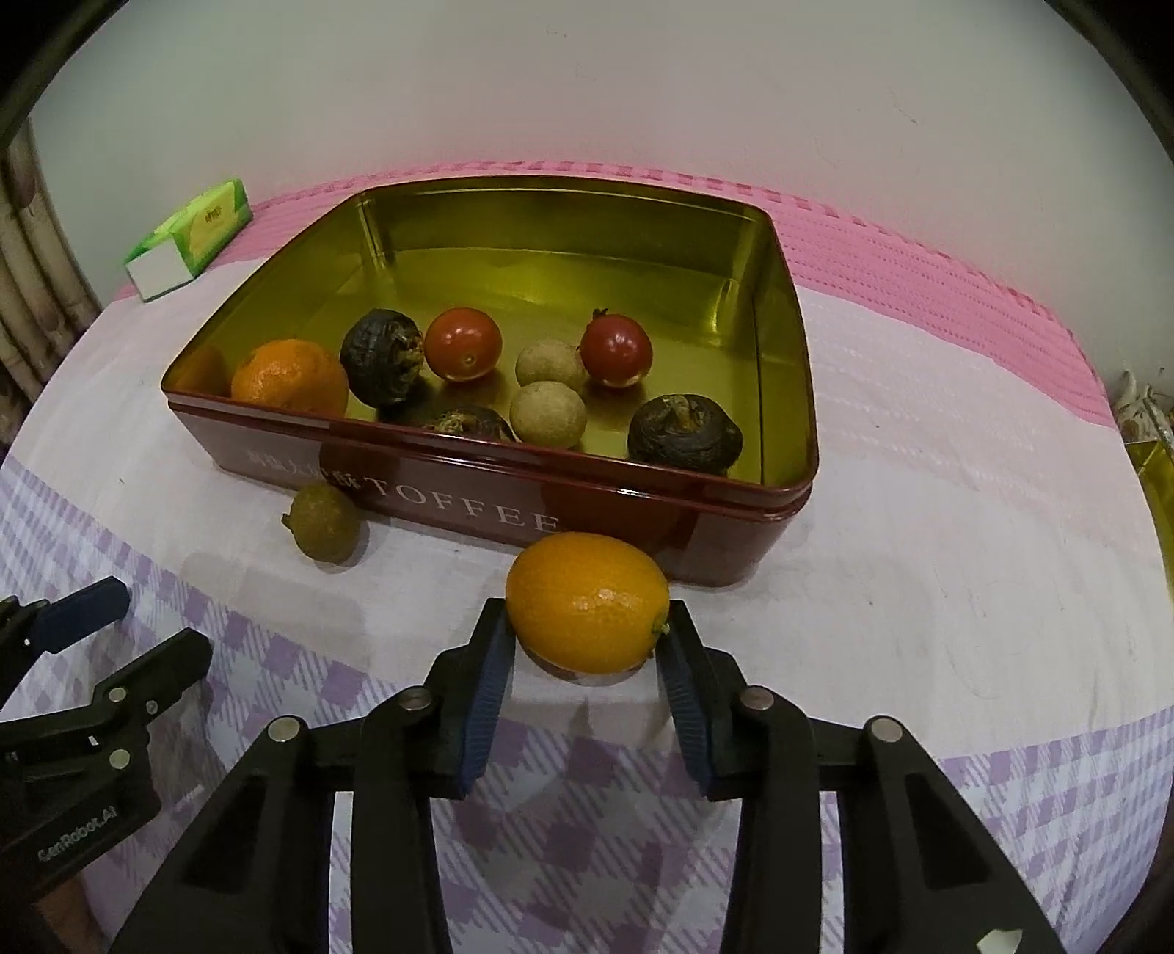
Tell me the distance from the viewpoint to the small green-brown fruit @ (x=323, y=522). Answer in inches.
4.8
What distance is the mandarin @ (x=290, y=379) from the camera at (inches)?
4.7
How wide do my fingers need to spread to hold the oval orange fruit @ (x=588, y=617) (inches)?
1.6
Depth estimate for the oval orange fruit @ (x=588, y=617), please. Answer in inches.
3.9
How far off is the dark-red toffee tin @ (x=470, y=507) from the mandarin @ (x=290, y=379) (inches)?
2.9
